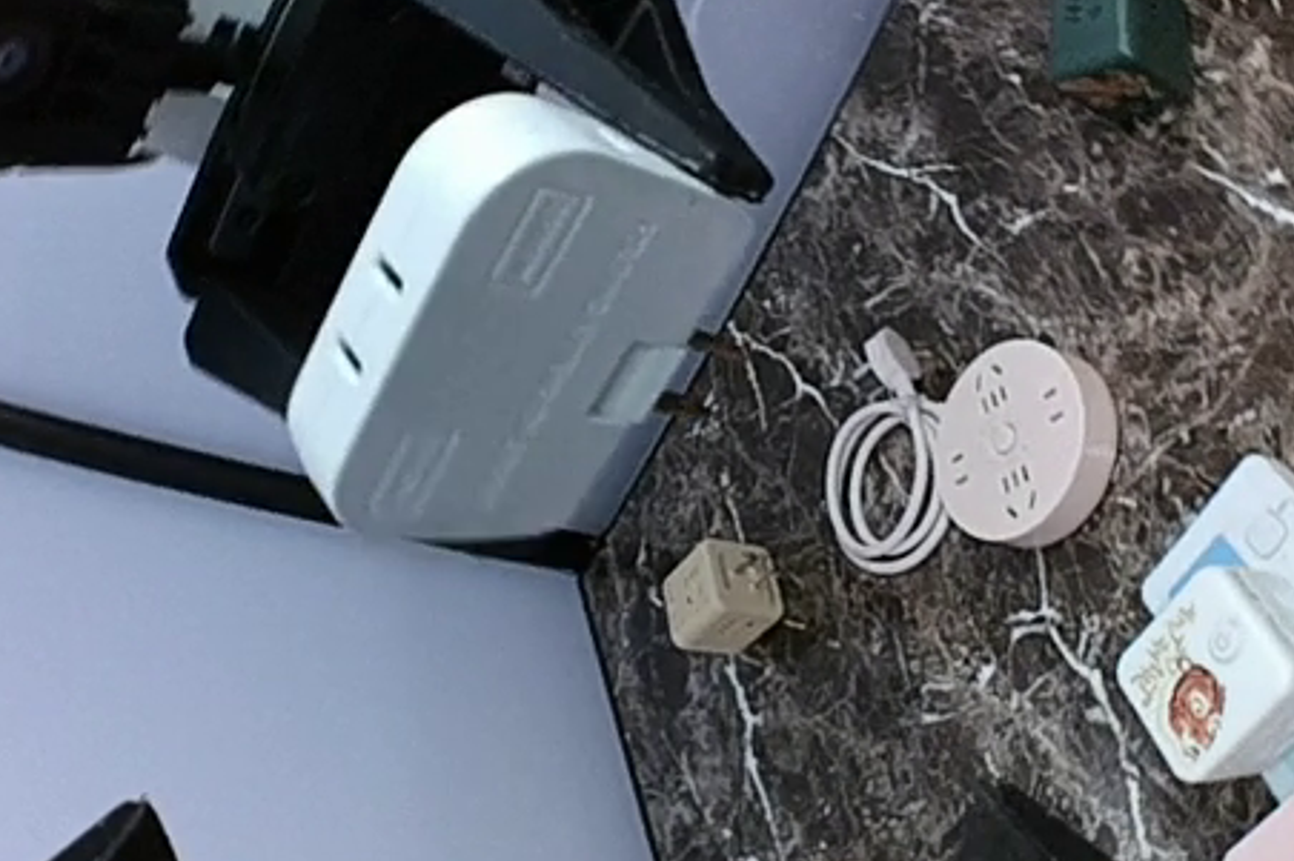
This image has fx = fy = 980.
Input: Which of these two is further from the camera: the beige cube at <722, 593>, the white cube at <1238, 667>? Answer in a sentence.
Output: It would be the beige cube.
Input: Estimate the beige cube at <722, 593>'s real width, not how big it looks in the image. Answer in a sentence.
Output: My estimate is 76 millimeters.
